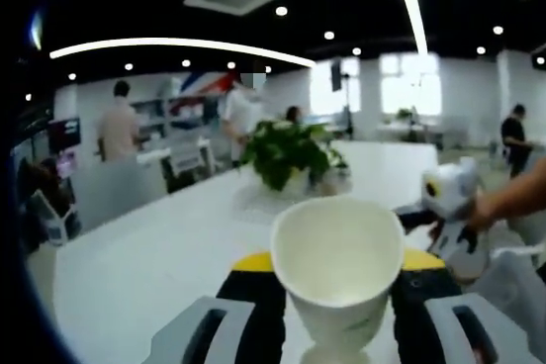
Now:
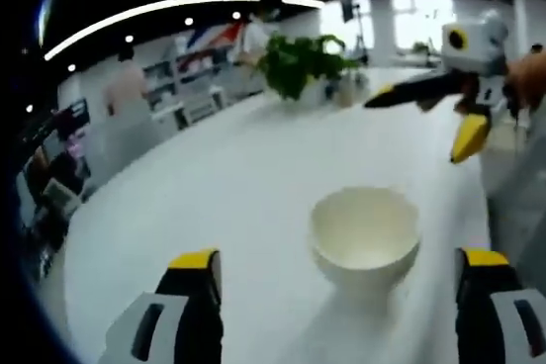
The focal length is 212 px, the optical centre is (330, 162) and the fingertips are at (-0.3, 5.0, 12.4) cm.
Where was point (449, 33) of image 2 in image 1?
[426, 183]
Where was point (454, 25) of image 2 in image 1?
[430, 178]
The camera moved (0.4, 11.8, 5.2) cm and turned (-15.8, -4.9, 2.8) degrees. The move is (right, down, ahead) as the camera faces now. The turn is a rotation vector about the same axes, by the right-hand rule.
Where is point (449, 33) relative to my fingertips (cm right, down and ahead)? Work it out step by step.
In image 1: (426, 183)
Lens distortion: too large to triangulate
Depth by eye ≈ 17.9 cm
Right of the camera ≈ 13.5 cm
Down from the camera ≈ -14.7 cm
From the fingertips = (right, down, depth) - fingertips = (13.5, -14.7, 17.9) - (-0.3, 5.0, 12.4) = (13.8, -19.7, 5.5) cm
Would the fingertips close on that exact spot? no
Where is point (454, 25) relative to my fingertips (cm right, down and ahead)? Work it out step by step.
In image 1: (430, 178)
Lens distortion: too large to triangulate
Depth by eye ≈ 17.0 cm
Right of the camera ≈ 13.9 cm
Down from the camera ≈ -15.4 cm
From the fingertips = (right, down, depth) - fingertips = (13.9, -15.4, 17.0) - (-0.3, 5.0, 12.4) = (14.2, -20.4, 4.6) cm
Would the fingertips close on that exact spot? no
